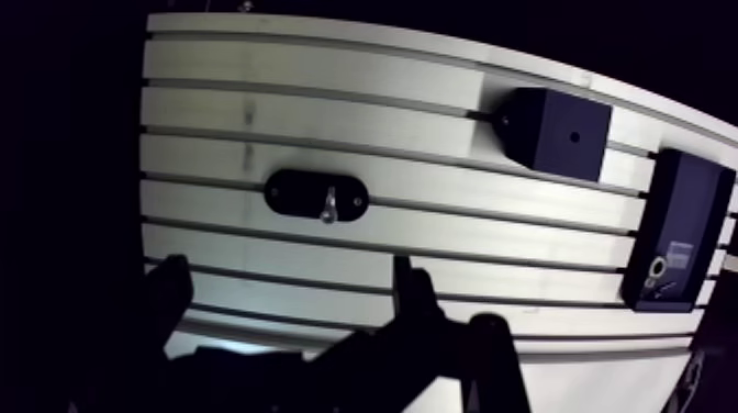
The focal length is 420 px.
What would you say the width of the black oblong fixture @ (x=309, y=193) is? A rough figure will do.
45 mm

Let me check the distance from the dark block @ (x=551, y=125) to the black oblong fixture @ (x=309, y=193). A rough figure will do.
236 mm

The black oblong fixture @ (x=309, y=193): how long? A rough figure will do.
104 mm

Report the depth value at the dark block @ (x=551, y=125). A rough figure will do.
335 mm

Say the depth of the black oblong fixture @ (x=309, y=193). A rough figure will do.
408 mm

